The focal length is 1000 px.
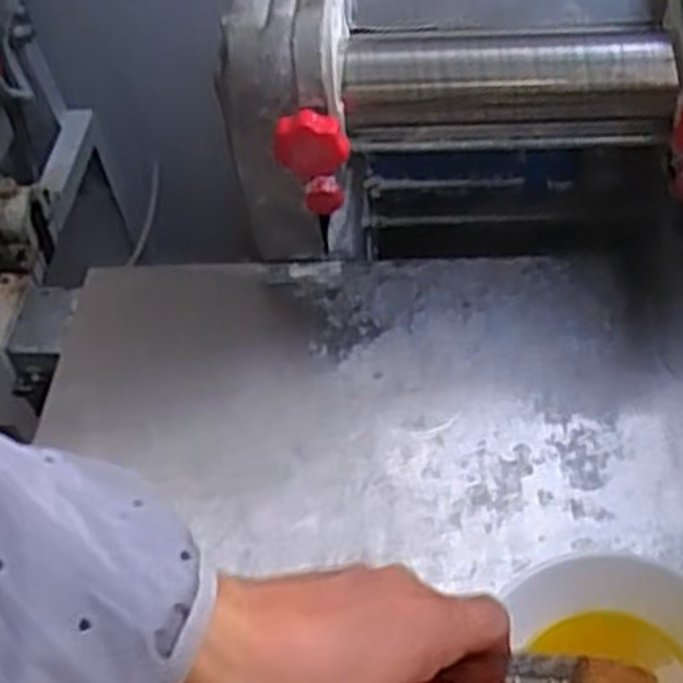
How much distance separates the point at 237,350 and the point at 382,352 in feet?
0.34

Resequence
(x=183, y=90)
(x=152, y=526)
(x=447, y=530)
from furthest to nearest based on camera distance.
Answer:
(x=183, y=90)
(x=447, y=530)
(x=152, y=526)

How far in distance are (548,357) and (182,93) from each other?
41.22 inches

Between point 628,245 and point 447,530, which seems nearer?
point 447,530

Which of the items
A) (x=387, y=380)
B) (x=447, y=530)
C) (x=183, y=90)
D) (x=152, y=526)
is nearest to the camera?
(x=152, y=526)

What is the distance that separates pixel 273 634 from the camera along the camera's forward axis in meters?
0.40

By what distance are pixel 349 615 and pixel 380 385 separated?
28.1cm

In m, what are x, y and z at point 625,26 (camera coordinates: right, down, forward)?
(0.194, -0.217, 0.655)

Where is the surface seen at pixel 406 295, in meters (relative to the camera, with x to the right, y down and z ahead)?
(0.047, -0.033, 0.715)

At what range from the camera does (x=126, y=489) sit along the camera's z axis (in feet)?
1.30

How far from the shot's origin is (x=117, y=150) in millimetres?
1664

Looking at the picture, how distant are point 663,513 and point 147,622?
1.141 ft

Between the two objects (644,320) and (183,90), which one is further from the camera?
(183,90)

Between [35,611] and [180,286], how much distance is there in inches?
16.34

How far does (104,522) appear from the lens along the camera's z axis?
1.259ft

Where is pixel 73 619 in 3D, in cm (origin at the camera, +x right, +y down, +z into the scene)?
(-9.1, 9.5, 36.5)

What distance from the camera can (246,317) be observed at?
736 millimetres

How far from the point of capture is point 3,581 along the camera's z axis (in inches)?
14.43

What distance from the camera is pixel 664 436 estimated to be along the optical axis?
626mm

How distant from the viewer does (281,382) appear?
695 mm

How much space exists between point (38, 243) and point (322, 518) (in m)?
0.64

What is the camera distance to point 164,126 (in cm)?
163.1
